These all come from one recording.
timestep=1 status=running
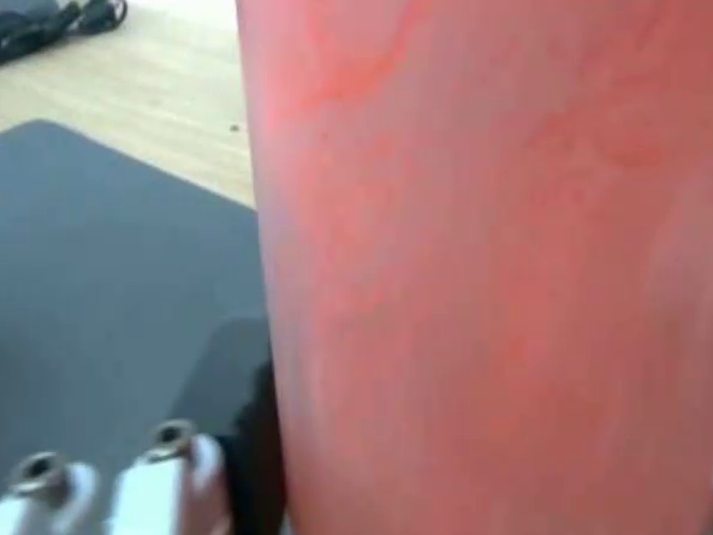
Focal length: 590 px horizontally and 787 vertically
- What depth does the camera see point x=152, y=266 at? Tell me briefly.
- Along the camera's viewing axis, point x=152, y=266 is 13.6 inches out.
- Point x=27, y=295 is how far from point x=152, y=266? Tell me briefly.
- The estimated distance from point x=27, y=295 to point x=152, y=266 is 2.5 inches.
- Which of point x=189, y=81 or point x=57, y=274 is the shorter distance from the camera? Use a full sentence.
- Between point x=189, y=81 and point x=57, y=274, the one that comes first in depth is point x=57, y=274.
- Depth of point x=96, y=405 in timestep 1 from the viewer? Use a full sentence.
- Along the camera's viewing axis, point x=96, y=405 in timestep 1 is 10.6 inches out.
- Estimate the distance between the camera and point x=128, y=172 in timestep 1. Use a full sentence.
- Point x=128, y=172 in timestep 1 appears at a camera distance of 16.8 inches.
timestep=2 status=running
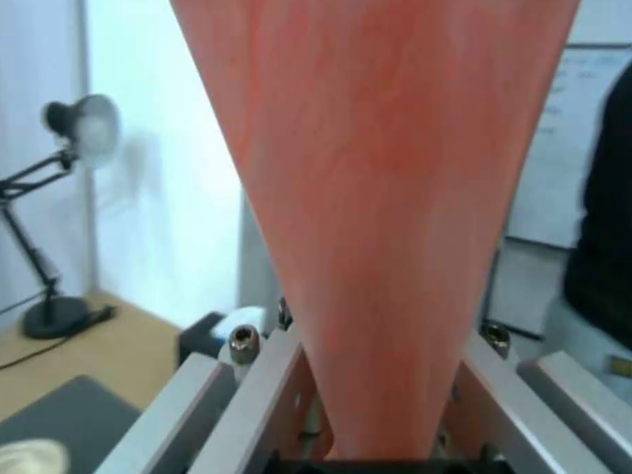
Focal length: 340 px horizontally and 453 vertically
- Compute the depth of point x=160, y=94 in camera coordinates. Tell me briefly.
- The range from the camera to point x=160, y=94 is 32.7 inches.
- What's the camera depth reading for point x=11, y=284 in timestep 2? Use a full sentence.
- As far as I can tell, point x=11, y=284 in timestep 2 is 46.4 inches from the camera.
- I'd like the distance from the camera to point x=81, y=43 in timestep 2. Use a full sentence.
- The distance between the camera and point x=81, y=43 in timestep 2 comes out to 35.1 inches.
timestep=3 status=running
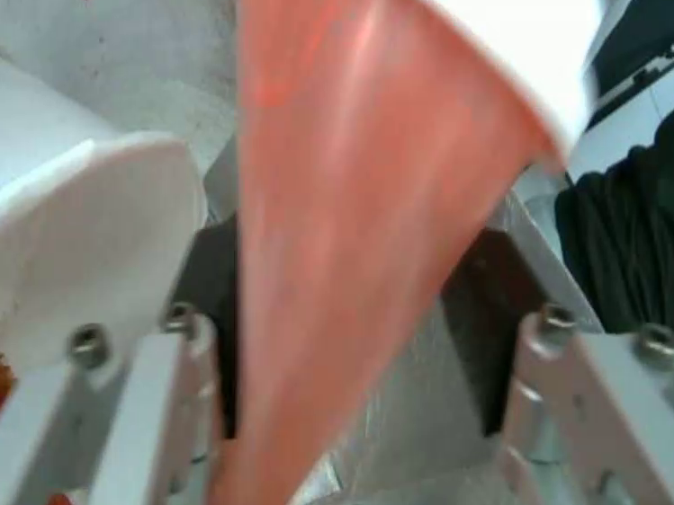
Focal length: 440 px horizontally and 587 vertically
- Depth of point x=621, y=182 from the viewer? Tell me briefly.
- The z-distance from the camera to point x=621, y=182 is 31.1 inches.
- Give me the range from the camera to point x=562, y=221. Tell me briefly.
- Looking through the camera, point x=562, y=221 is about 33.2 inches away.
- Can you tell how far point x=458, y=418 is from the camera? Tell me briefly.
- Measured from the camera, point x=458, y=418 is 10.0 inches away.
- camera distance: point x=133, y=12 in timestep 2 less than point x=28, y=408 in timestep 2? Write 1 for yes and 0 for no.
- 0
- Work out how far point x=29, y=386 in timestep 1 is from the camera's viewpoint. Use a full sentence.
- Seen from the camera, point x=29, y=386 in timestep 1 lies at a depth of 11.2 inches.
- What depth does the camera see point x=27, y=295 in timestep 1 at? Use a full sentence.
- Relative to the camera, point x=27, y=295 in timestep 1 sits at a depth of 13.1 inches.
